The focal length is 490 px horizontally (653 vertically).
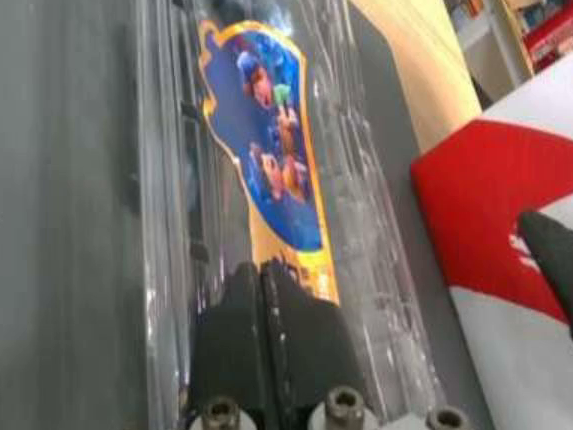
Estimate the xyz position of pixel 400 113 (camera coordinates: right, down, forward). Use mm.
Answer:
(80, -54, 369)

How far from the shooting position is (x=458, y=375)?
29.6 centimetres

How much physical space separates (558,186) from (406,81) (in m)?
0.146

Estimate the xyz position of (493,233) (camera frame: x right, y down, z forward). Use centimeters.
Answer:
(12.2, 0.9, 31.0)

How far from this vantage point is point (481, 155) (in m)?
0.322

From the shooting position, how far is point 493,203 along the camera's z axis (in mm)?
313

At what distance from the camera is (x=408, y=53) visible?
0.446 metres

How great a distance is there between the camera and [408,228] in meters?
0.316

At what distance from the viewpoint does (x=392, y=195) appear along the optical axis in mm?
310

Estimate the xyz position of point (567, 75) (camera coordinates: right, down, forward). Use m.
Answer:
(0.157, -0.059, 0.303)

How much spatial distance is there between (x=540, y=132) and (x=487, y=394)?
0.394 ft

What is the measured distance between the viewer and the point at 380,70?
36.4cm

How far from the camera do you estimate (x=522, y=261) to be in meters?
0.298

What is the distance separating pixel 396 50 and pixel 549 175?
15.8cm

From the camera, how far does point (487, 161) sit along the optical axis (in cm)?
31.9
